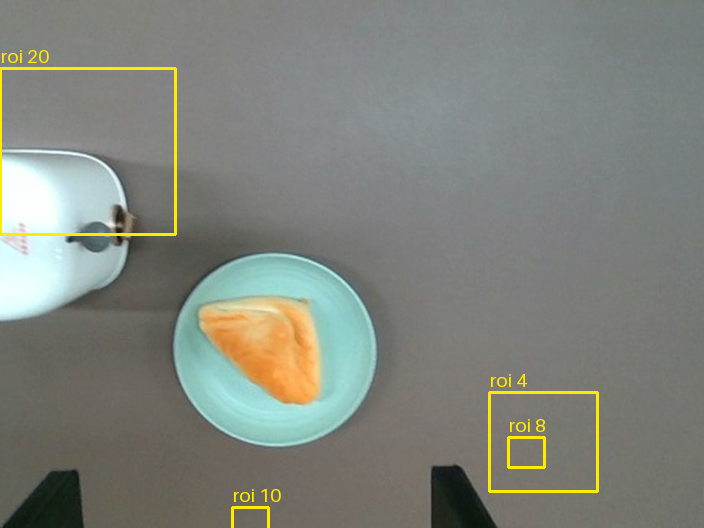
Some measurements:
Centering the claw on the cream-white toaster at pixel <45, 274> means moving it 18.1cm left and 0.5cm up.
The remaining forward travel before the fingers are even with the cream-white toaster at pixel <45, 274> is 28.9cm.
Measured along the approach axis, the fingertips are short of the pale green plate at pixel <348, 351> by 43.6cm.
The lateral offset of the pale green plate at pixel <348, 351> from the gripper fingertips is 5.7cm right.
